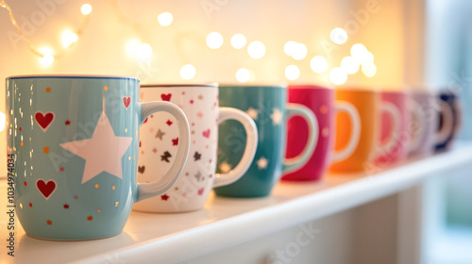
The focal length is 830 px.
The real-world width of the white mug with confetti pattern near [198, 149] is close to 9.2 cm.
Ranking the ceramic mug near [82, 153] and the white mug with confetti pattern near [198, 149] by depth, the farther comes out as the white mug with confetti pattern.
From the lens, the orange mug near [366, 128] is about 90.7 cm away.
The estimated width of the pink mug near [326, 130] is 9.4 cm.
